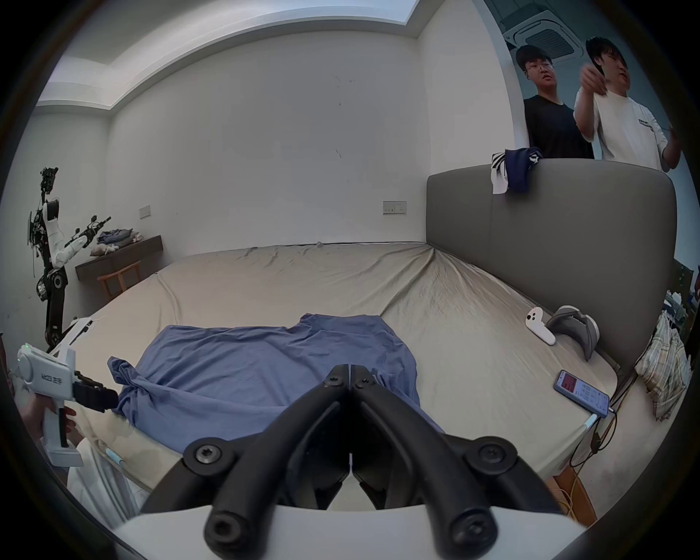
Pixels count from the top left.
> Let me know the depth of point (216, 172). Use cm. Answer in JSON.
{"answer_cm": 120}
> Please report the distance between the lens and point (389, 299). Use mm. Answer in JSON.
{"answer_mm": 646}
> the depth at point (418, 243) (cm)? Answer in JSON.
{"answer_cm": 151}
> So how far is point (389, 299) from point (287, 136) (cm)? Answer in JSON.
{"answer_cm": 132}
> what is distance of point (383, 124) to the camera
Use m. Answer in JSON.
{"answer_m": 1.19}
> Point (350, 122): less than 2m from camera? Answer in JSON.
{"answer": true}
